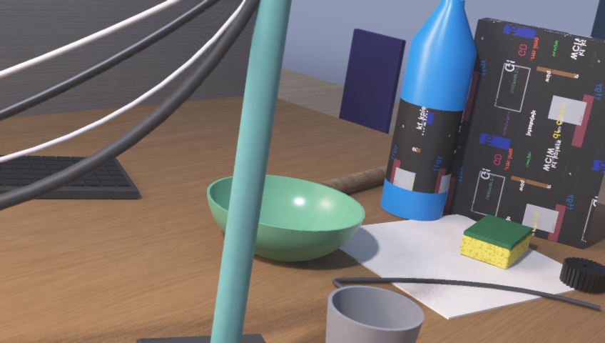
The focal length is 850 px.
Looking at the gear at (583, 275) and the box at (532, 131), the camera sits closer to the gear.
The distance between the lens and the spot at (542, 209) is 45 inches.
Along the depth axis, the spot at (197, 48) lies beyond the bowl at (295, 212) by 22 inches.
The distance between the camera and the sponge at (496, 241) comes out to 40 inches.
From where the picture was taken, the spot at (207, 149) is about 52 inches away.
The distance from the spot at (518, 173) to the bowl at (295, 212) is 13 inches.
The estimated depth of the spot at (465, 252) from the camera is 41 inches.
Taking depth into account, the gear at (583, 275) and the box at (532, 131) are 9 inches apart.
